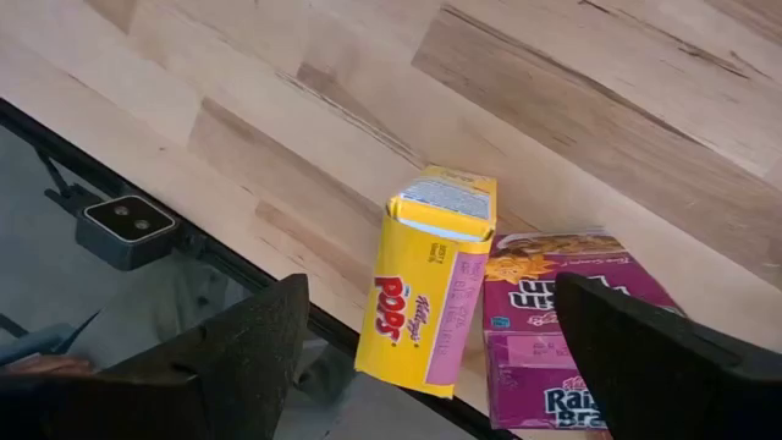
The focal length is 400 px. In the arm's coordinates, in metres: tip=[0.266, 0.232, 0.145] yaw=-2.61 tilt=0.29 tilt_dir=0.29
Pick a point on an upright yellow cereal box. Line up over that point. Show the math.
Upright yellow cereal box: at (427, 293)
Going straight down, the gripper lands at: (452, 253)
Offset right in the image ≈ -0.008 m
Offset up in the image ≈ -0.016 m
Image right, in the arm's axes = (cos(yaw), sin(yaw)) = (cos(-2.61), sin(-2.61)) = (-0.862, -0.507)
Image up, in the arm's axes = (-sin(yaw), cos(yaw)) = (0.507, -0.862)
Move = offset right · image right + offset up · image up = -0.008 · (-0.862, -0.507) + (-0.016) · (0.507, -0.862) = (-0.001, 0.018) m
Target = tip + move = (0.266, 0.232) + (-0.001, 0.018) = (0.265, 0.250) m
Length of the move = √((-0.001)² + 0.018²) = 0.018 m
Lined up before the move (within 0.02 m)? 0.018 < 0.02, so yes
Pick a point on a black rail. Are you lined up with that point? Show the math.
Black rail: at (183, 232)
Going straight down, the gripper lands at: (452, 253)
Offset right in the image ≈ -0.227 m
Offset up in the image ≈ -0.050 m, ignoring height (the point only appears above the landing spot because of the viewpoint)
Image right, in the arm's axes = (cos(yaw), sin(yaw)) = (cos(-2.61), sin(-2.61)) = (-0.862, -0.507)
Image up, in the arm's axes = (-sin(yaw), cos(yaw)) = (0.507, -0.862)
Move = offset right · image right + offset up · image up = -0.227 · (-0.862, -0.507) + (-0.050) · (0.507, -0.862) = (0.170, 0.158) m
Target = tip + move = (0.266, 0.232) + (0.170, 0.158) = (0.436, 0.390) m
Length of the move = √(0.170² + 0.158²) = 0.232 m
Lined up (within 0.02 m)? 0.232 ≥ 0.02, so no
